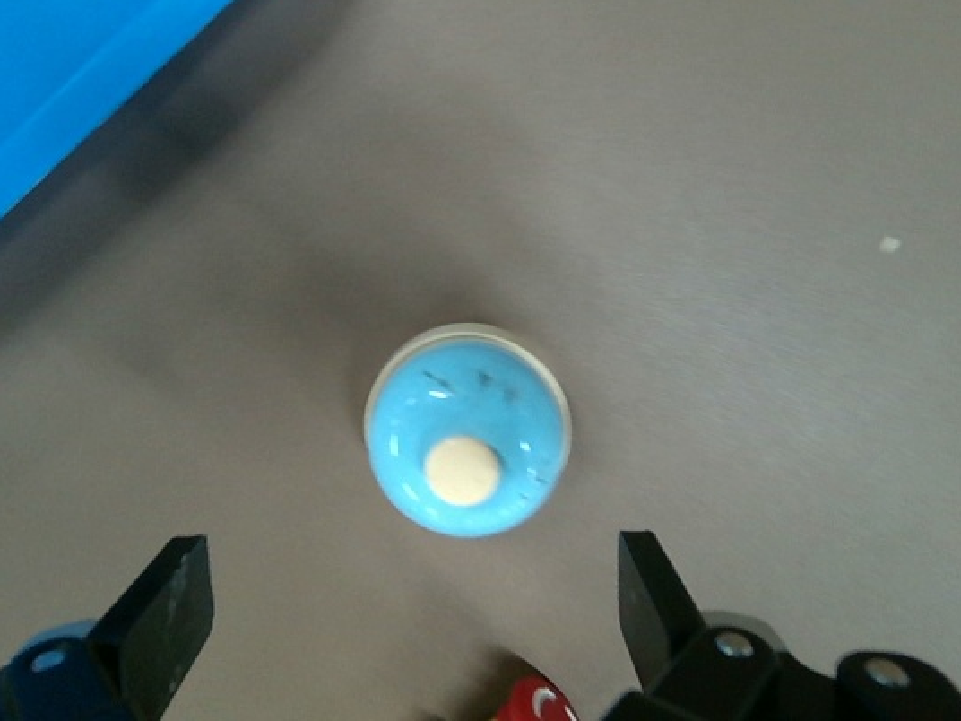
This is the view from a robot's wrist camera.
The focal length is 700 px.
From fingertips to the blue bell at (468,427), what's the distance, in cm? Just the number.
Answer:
3.6
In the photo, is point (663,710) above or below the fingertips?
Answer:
below
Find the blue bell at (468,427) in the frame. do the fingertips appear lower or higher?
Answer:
lower
